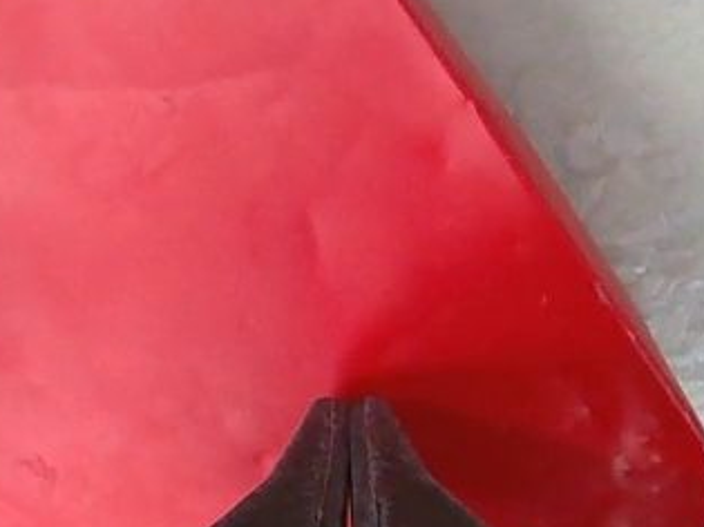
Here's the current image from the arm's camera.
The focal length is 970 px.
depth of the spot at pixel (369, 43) Around 13.6 cm.
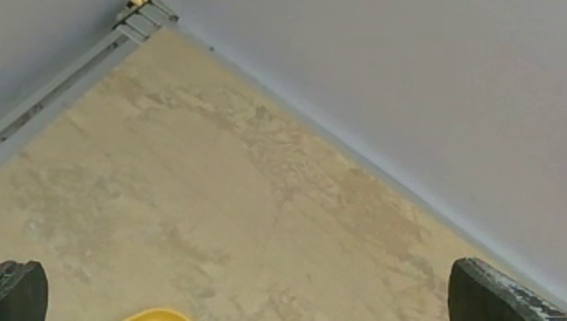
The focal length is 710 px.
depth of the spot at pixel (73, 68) Around 73.8 cm.
